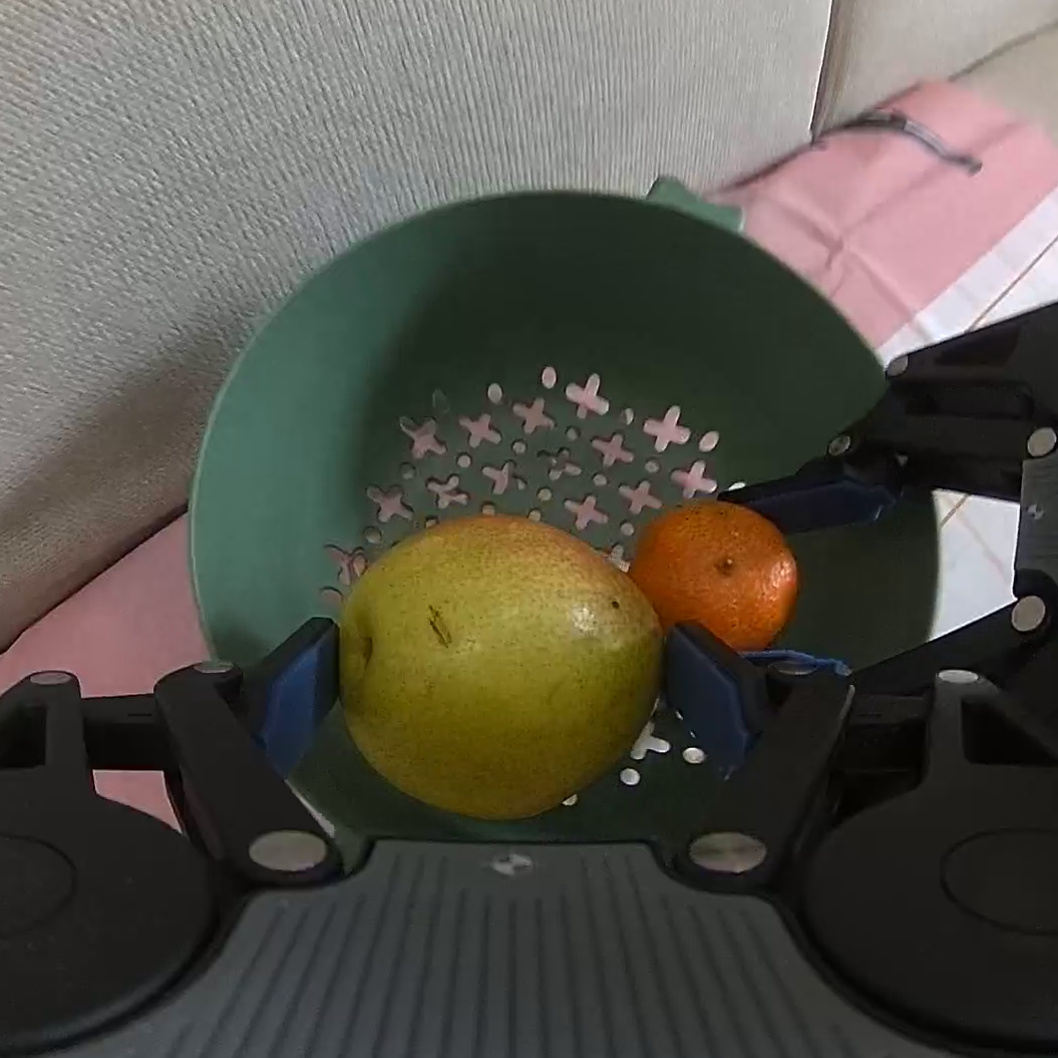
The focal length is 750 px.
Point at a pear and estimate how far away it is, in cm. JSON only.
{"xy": [497, 653], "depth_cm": 11.9}
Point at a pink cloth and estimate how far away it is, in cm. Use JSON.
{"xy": [865, 214], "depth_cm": 31.7}
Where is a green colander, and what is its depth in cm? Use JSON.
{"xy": [582, 363], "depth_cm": 26.0}
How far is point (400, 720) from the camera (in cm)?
12.2
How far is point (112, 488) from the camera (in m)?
0.247
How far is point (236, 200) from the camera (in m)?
0.210
